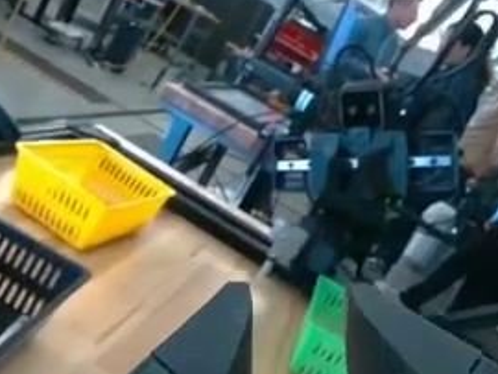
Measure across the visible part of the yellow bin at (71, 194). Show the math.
Actual size ≈ 13.8 cm
Edge pixels: (21, 144), (137, 229)
Size in the image = √((137 - 21)² + (229 - 144)²) = 144 px
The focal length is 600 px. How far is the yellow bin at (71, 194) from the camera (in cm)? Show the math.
Distance from the camera = focal length · actual size / size in the image = 600 · 13.8 / 144 = 57.5 cm
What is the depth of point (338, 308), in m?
0.665
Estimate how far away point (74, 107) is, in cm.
419.3
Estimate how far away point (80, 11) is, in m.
5.127
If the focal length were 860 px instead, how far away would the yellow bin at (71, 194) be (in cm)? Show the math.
Distance from the camera = focal length · actual size / size in the image = 860 · 13.8 / 144 = 82.4 cm
